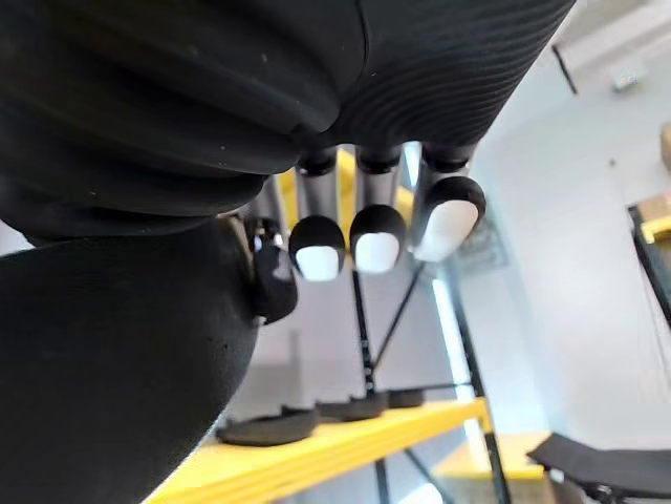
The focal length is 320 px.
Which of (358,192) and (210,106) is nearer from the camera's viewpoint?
(210,106)

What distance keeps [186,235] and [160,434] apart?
4.8 centimetres

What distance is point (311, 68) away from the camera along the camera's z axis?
2.24 inches

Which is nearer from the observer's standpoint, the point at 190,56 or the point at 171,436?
the point at 190,56

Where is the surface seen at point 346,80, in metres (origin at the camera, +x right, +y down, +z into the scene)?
(0.004, -0.037, 0.065)

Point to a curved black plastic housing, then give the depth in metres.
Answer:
(105, 358), 0.065 metres

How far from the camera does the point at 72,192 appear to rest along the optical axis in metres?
0.06

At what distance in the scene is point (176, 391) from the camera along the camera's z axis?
0.08 m

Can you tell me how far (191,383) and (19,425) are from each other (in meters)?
0.03

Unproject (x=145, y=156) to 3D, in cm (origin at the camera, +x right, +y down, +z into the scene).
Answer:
(-3.2, -1.9, 5.6)

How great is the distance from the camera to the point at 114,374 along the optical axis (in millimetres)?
66

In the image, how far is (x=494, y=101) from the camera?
0.241 feet

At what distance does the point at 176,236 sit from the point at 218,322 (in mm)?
25

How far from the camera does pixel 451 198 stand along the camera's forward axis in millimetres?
101

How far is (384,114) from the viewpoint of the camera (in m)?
0.08

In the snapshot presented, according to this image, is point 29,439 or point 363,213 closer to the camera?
point 29,439

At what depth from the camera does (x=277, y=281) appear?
101 millimetres

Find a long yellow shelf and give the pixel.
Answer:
(346, 446)
